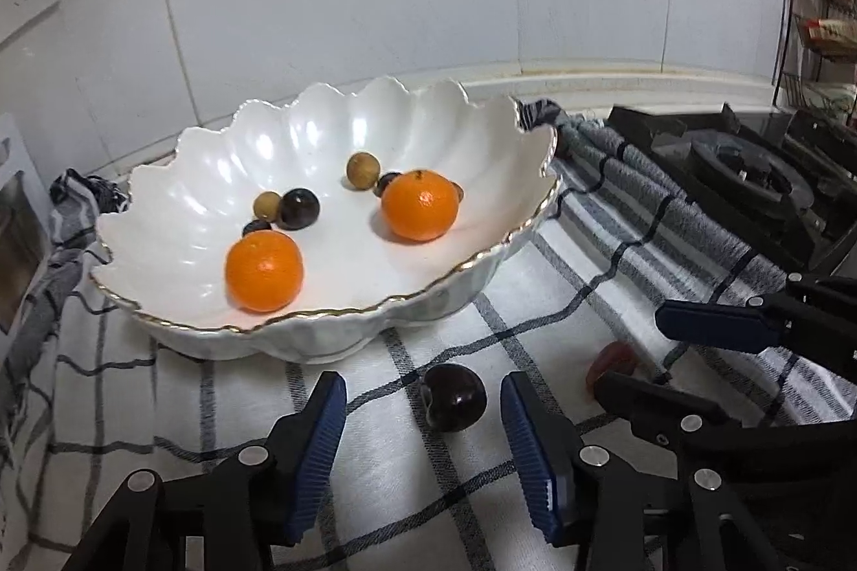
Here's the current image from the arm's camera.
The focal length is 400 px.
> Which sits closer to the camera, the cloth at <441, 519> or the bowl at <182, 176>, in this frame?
the cloth
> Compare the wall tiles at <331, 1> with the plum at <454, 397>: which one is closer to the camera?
the plum
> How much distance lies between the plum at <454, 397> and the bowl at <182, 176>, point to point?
254 millimeters
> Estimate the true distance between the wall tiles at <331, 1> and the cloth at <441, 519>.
385 millimeters
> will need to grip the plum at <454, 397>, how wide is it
26 millimeters
